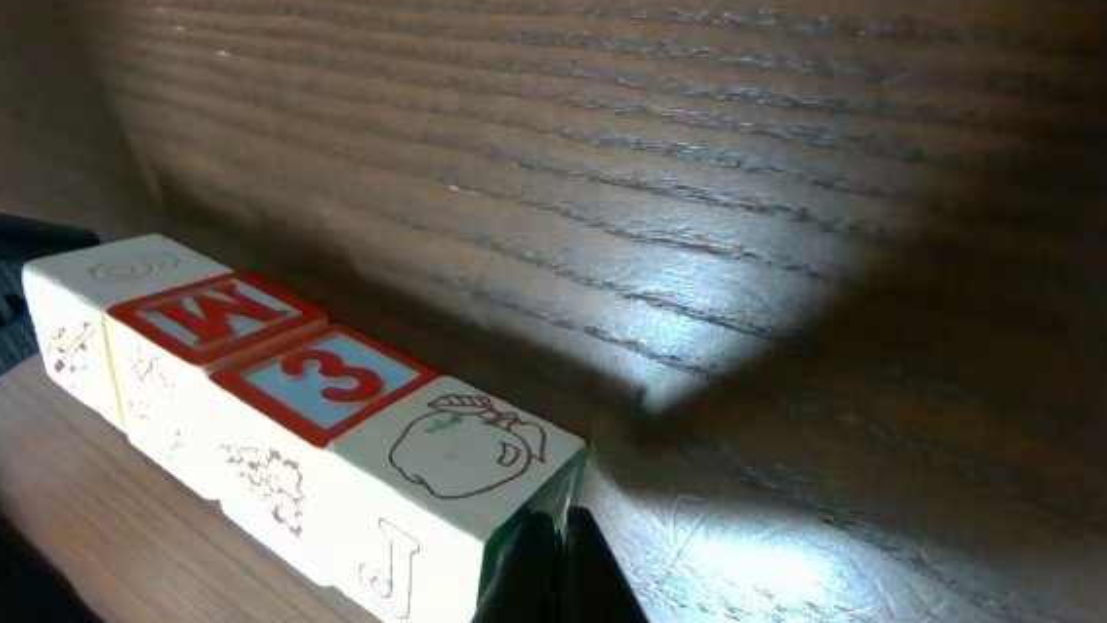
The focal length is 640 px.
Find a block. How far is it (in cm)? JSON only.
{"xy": [77, 282], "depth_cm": 12.4}
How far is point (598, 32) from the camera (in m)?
0.08
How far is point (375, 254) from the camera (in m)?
0.12
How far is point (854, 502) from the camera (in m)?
0.08
